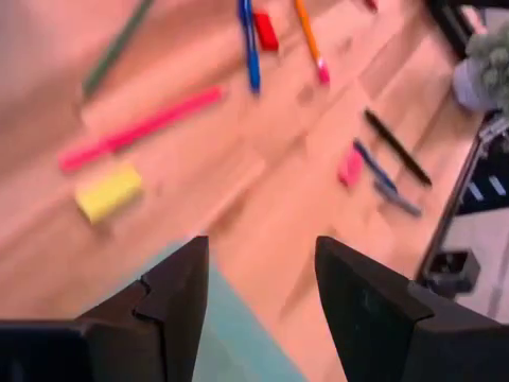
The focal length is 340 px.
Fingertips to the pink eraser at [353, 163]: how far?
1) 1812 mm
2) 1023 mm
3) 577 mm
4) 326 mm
4)
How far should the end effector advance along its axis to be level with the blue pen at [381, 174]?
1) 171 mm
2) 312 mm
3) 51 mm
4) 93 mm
2)
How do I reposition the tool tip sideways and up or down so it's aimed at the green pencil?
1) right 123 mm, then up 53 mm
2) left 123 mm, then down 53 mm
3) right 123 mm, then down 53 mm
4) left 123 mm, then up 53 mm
4)
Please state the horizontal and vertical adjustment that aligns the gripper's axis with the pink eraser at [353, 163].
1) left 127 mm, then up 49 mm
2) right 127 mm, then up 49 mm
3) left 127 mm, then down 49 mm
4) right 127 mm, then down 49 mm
4)
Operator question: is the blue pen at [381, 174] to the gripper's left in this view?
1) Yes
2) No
2)
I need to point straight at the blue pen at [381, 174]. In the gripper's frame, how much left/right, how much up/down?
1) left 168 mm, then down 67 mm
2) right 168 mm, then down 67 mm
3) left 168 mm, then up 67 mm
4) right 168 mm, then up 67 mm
2)
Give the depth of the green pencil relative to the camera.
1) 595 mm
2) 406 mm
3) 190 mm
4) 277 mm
4)
